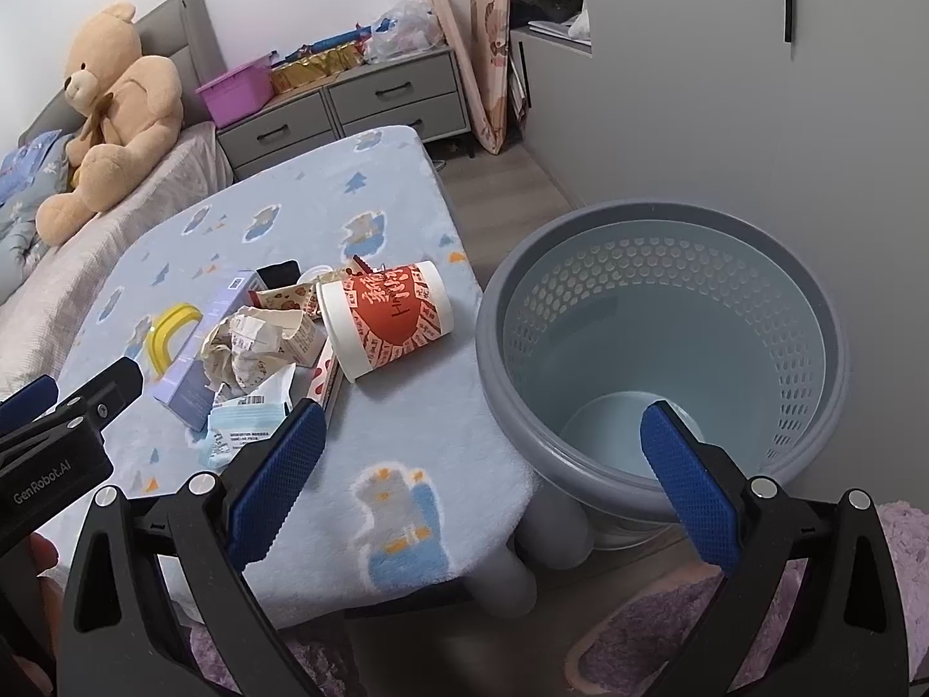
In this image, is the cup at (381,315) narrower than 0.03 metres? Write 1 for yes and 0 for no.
0
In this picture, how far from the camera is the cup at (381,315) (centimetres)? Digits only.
23.6
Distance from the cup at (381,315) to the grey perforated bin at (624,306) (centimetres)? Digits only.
25.4
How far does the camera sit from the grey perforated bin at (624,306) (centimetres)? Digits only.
38.5
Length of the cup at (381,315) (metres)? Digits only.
0.079
